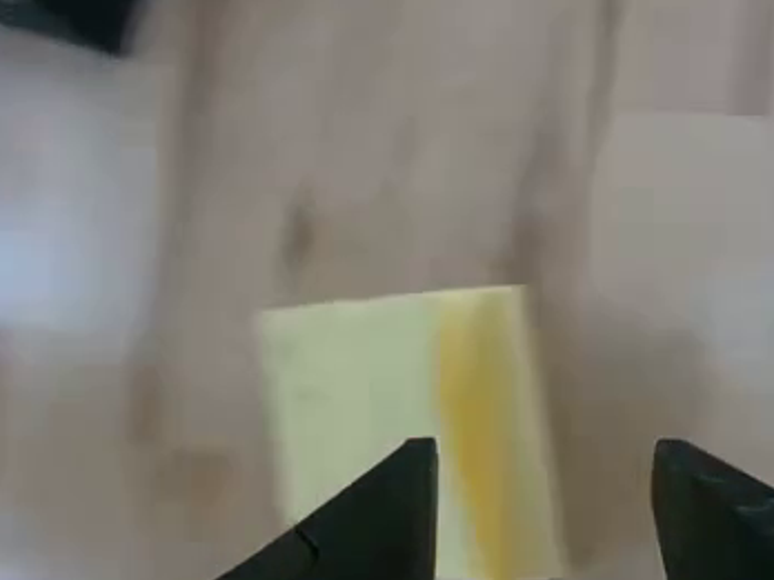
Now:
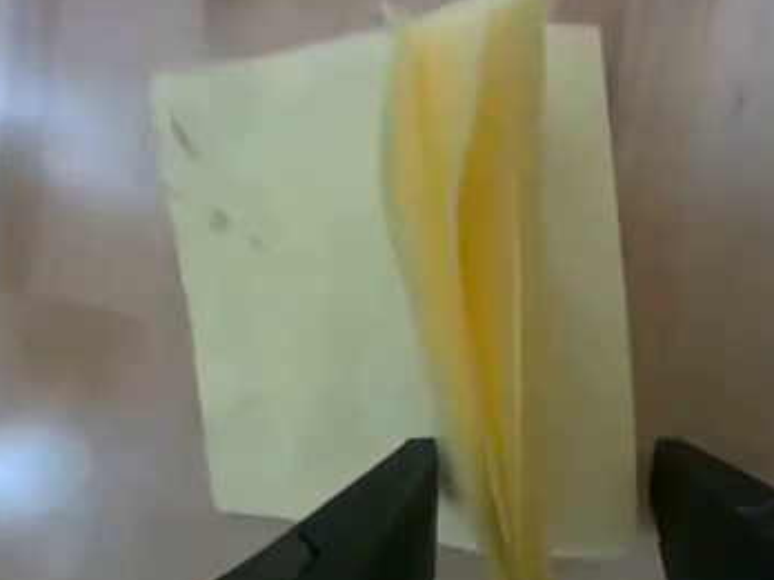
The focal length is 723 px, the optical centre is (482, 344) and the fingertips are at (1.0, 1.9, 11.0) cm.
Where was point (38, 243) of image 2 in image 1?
[167, 410]
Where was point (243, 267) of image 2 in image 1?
[323, 423]
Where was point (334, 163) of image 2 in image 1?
[382, 362]
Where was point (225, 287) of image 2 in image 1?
[309, 435]
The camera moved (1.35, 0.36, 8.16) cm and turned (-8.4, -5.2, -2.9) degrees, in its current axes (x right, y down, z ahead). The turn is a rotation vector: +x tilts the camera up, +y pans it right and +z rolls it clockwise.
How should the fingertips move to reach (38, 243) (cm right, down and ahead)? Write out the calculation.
In image 1: (167, 410)
Lens distortion: small
Without the rotation = (167, 410) rotated by (8.4, 5.2, 2.9) degrees = (242, 289)
Disparity in x = 242 - 38 = 204 px
Pixels from centre = 242 - 482 = -240 px
Depth = (focal length * move right - pixels from centre * move ahead) / disparity = (723 * 1.35 - (-240) * 8.16) / 204 = (976.05 - (-1958.4)) / 204 = 2934.45 / 204 = 14.4 cm
Right of the camera = (x - centre x) * depth / focal length = (38 - 482) * 14.4 / 723 = -8.8 cm
Down from the camera = (y - centre y) * depth / focal length = (243 - 344) * 14.4 / 723 = -2.0 cm
Offset = (right, down, depth) - fingertips = (-8.8, -2.0, 14.4) - (1.0, 1.9, 11.0) = (-9.8, -3.9, 3.4) cm
Between the fingers? no
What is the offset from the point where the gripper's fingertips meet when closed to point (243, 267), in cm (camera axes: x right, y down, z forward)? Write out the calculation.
In image 1: (323, 423)
Lens distortion: small
Without the rotation = (323, 423) rotated by (8.4, 5.2, 2.9) degrees = (390, 310)
Disparity in x = 390 - 243 = 147 px
Pixels from centre = 390 - 482 = -92 px
Depth = (focal length * move right - pixels from centre * move ahead) / disparity = (723 * 1.35 - (-92) * 8.16) / 147 = (976.05 - (-750.72)) / 147 = 1726.77 / 147 = 11.7 cm
Right of the camera = (x - centre x) * depth / focal length = (243 - 482) * 11.7 / 723 = -3.9 cm
Down from the camera = (y - centre y) * depth / focal length = (267 - 344) * 11.7 / 723 = -1.2 cm
Offset = (right, down, depth) - fingertips = (-3.9, -1.2, 11.7) - (1.0, 1.9, 11.0) = (-4.9, -3.1, 0.7) cm
Between the fingers? no
